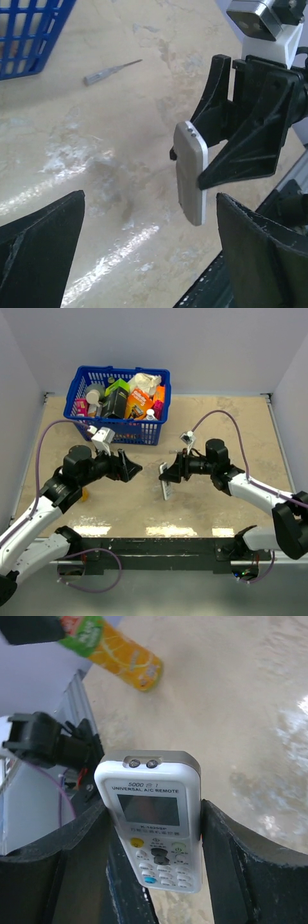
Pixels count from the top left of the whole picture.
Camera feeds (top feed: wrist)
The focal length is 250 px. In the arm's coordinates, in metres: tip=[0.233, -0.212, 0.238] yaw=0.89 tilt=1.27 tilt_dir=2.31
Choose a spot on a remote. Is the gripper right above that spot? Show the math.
Remote: pixel (190, 173)
Spot straight below the gripper: (78, 232)
Gap right in the image ≈ 0.069 m
Gap up in the image ≈ 0.043 m
Image right, in the arm's axes = (cos(yaw), sin(yaw)) = (cos(0.89), sin(0.89)) = (0.629, 0.777)
Image up, in the arm's axes = (-sin(yaw), cos(yaw)) = (-0.777, 0.629)
Move = gap right × image right + gap up × image up = 0.069 × (0.629, 0.777) + 0.043 × (-0.777, 0.629) = (0.010, 0.081) m
New position = tip + move = (0.233, -0.212) + (0.010, 0.081) = (0.243, -0.131) m
Distance to move = √(0.010² + 0.081²) = 0.082 m
Lined up (within 0.02 m)? 0.082 ≥ 0.02, so no
